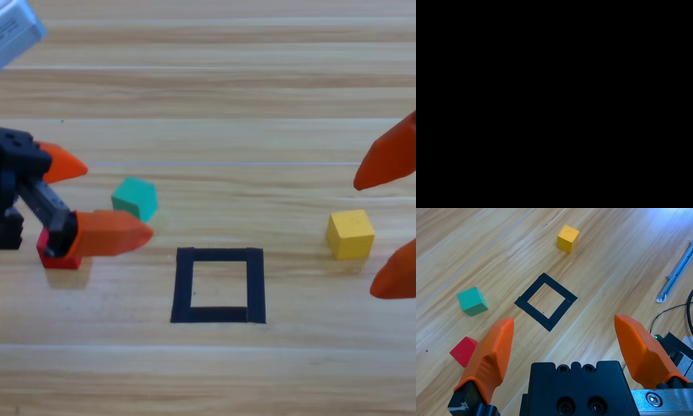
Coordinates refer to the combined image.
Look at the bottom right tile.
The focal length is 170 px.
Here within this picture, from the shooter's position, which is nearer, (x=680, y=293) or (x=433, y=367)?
(x=433, y=367)

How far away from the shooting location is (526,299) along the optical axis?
0.384m

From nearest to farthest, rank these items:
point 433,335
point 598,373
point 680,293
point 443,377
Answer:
point 598,373 → point 443,377 → point 433,335 → point 680,293

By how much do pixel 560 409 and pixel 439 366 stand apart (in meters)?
0.359

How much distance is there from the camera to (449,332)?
1.162 ft

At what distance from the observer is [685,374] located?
32.5cm

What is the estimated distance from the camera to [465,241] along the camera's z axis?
1.402 feet

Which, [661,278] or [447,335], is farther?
[661,278]

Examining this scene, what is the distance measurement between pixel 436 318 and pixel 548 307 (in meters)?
0.241

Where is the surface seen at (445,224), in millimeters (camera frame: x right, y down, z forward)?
(-286, -233, 442)

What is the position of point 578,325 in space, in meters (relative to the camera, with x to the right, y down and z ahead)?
(0.054, 0.027, 0.369)

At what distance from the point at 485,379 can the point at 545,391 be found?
3.7 cm

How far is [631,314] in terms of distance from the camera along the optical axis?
15.00 inches

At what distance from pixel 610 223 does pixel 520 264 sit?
275mm

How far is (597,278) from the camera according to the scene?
1.338 ft

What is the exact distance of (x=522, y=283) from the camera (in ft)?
1.298

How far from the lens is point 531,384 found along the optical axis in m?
0.073
